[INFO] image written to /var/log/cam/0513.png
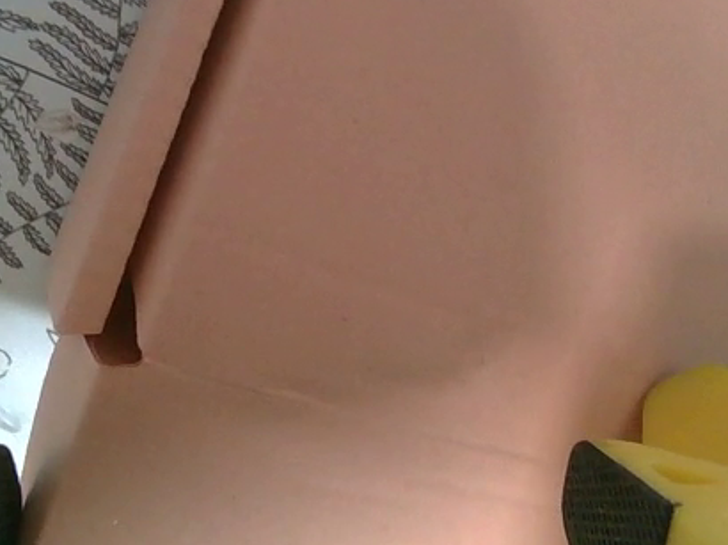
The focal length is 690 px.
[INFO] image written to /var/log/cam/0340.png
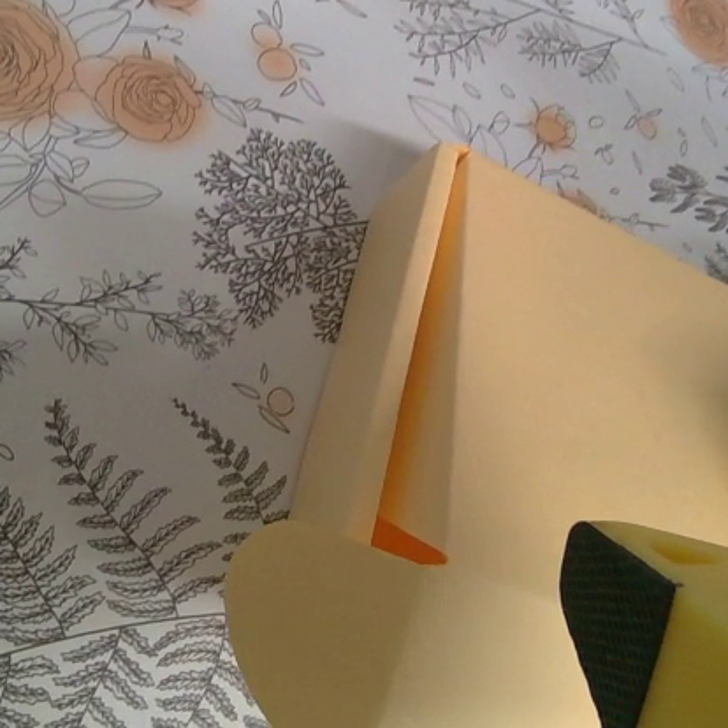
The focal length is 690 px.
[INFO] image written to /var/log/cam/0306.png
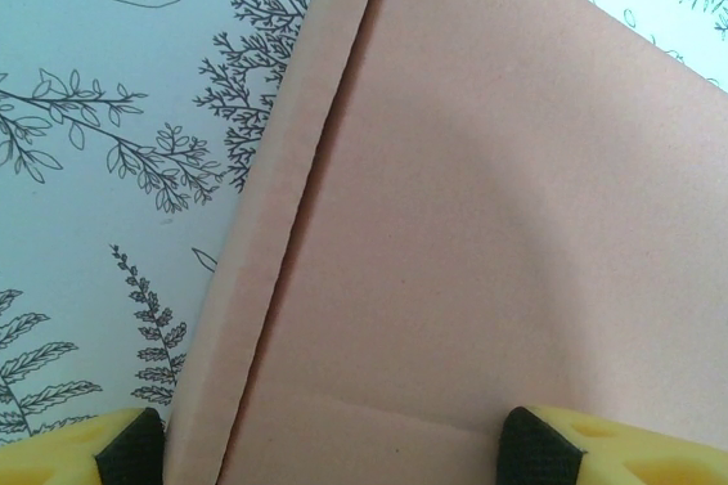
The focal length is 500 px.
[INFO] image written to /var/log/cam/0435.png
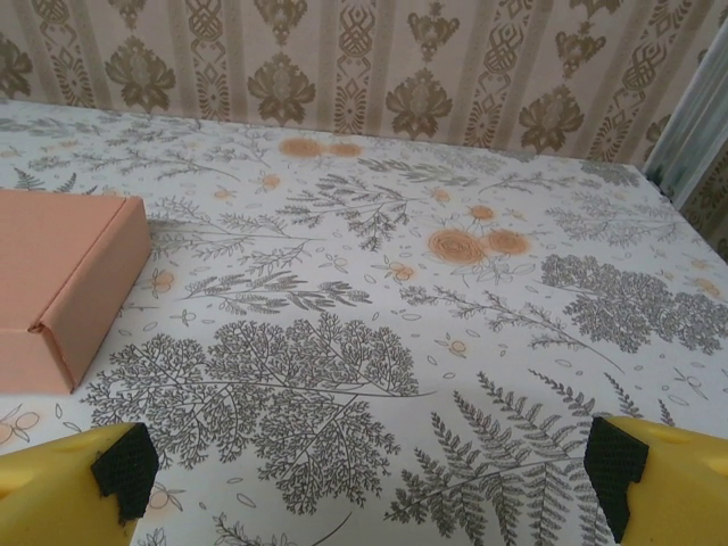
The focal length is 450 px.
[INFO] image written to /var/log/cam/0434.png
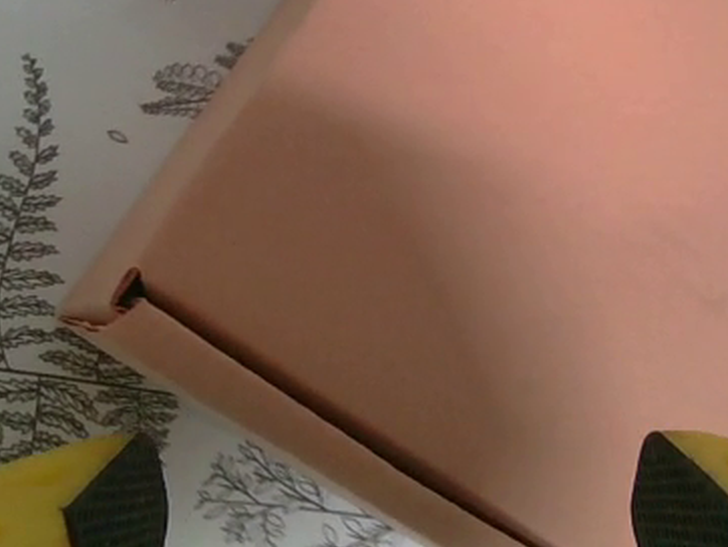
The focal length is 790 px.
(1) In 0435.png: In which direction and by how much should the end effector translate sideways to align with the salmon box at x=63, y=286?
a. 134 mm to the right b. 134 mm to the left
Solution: b.
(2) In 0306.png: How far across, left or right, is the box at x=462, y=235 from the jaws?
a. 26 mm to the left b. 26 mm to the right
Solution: b.
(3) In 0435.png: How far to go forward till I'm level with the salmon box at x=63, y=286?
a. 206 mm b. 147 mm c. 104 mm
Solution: c.
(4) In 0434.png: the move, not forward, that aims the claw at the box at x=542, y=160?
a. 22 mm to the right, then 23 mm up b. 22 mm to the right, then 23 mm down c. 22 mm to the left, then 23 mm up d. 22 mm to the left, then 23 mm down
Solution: a.
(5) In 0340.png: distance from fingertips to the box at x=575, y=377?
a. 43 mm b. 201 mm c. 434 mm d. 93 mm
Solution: d.
